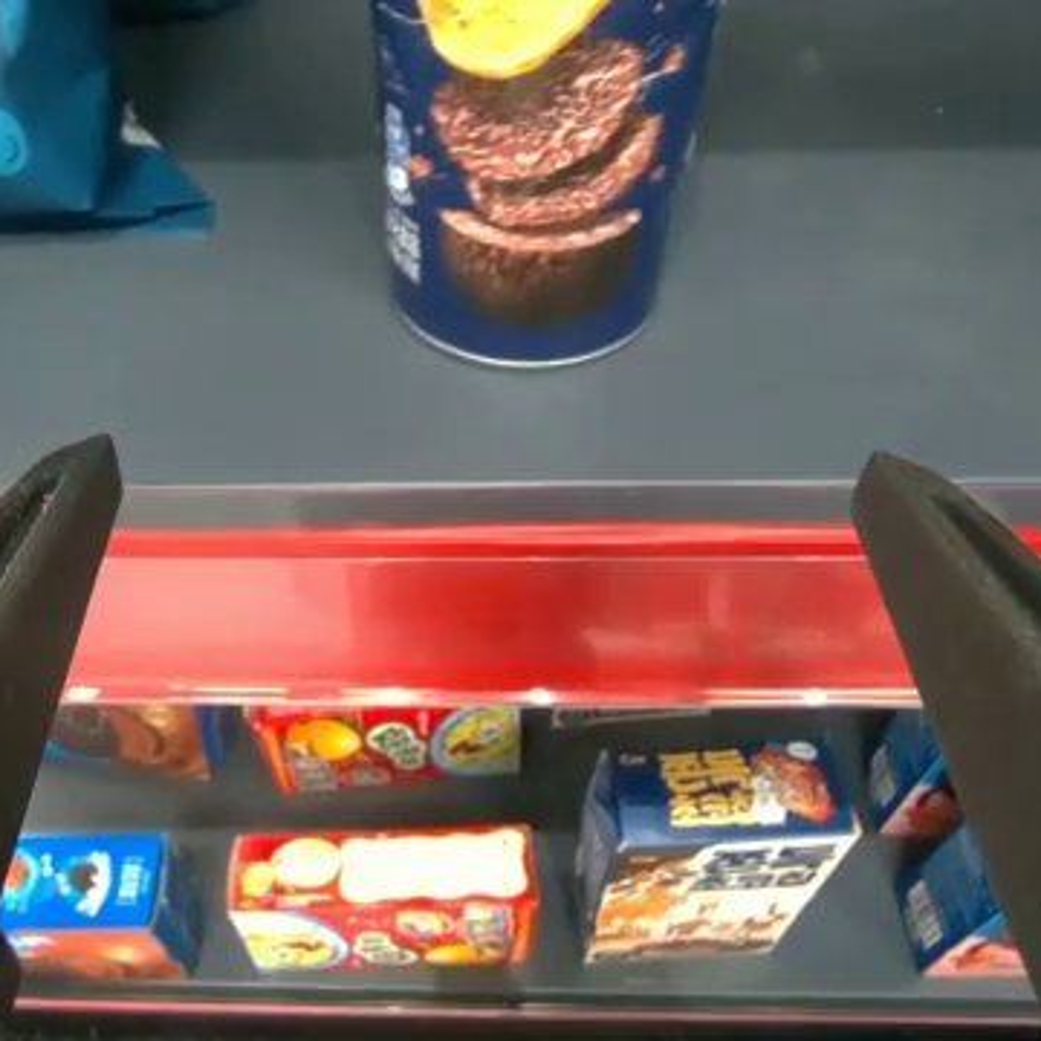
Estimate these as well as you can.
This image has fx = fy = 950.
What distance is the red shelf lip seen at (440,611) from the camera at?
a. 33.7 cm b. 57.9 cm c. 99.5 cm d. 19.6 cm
d
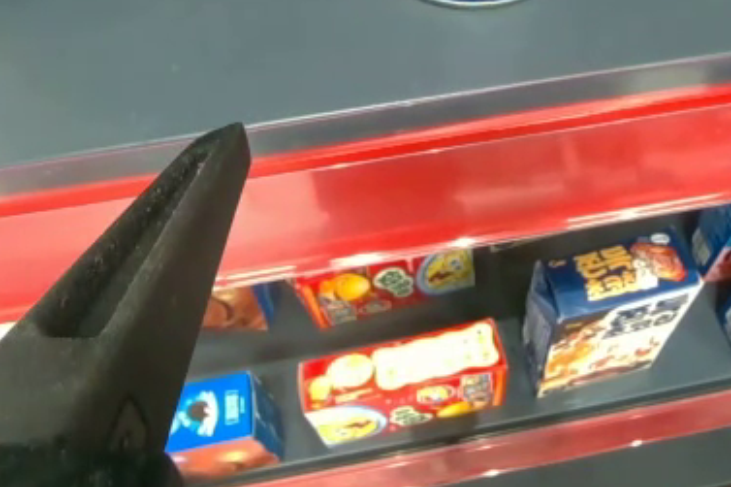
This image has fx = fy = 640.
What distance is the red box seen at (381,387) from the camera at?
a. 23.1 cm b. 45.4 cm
b
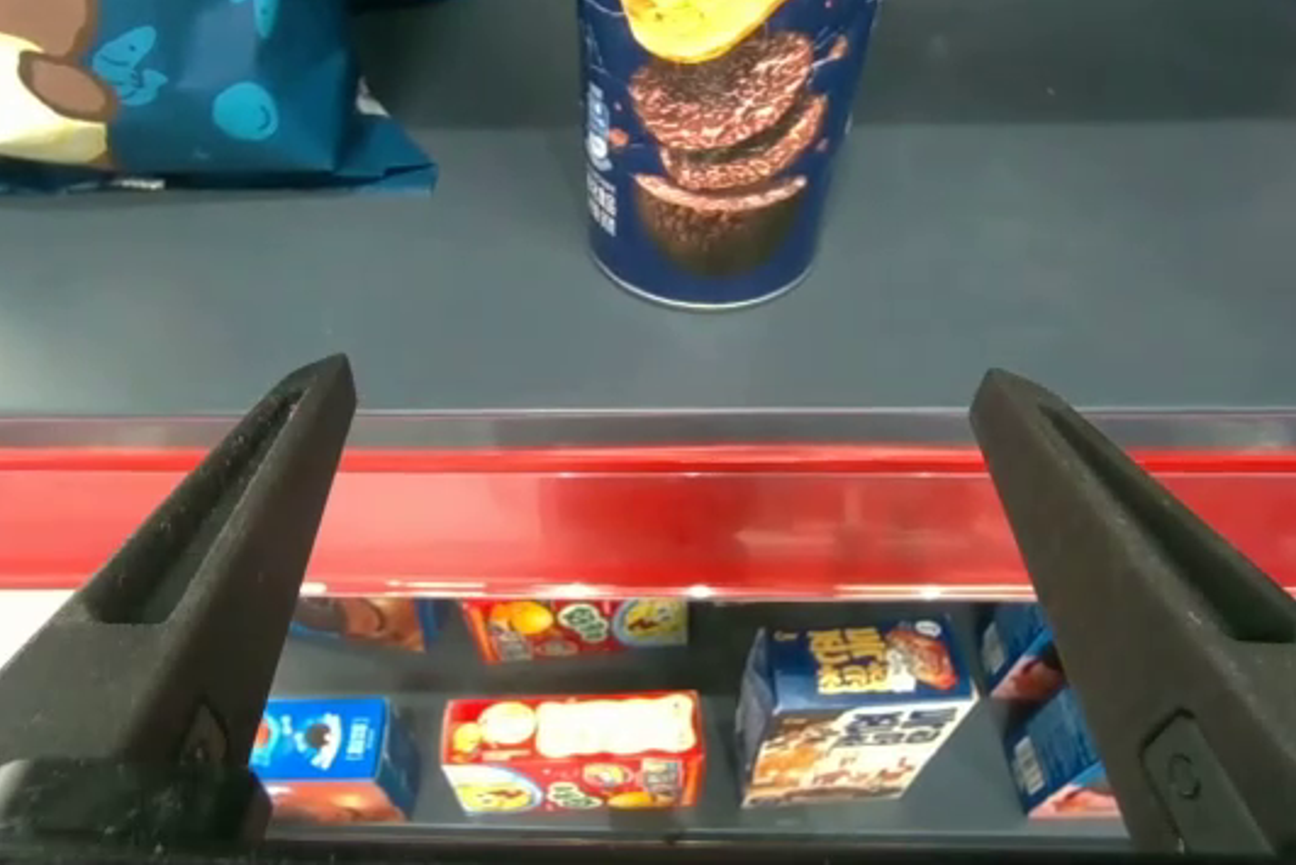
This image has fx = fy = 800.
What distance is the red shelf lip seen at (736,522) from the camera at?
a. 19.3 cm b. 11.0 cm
a
